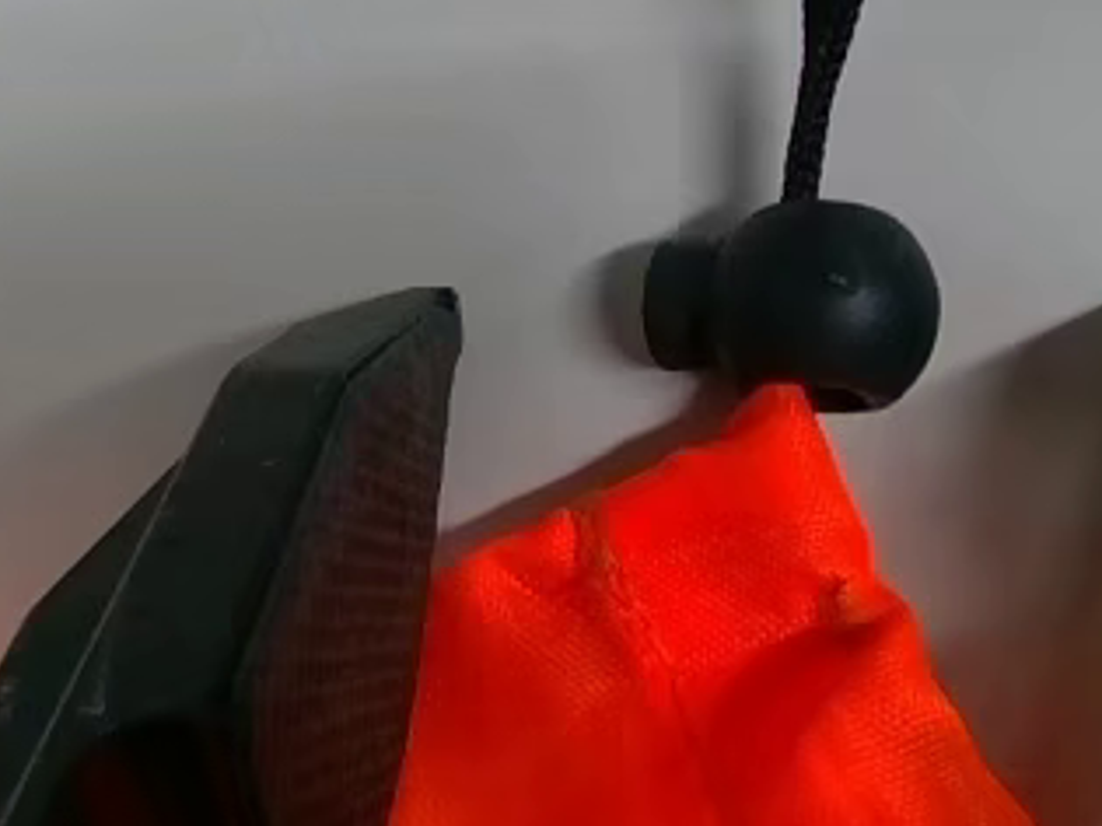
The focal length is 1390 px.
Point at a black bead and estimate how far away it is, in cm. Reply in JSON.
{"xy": [823, 299], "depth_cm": 9.2}
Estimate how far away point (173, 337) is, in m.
0.100
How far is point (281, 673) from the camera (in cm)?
6.3
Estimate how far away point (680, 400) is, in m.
0.098
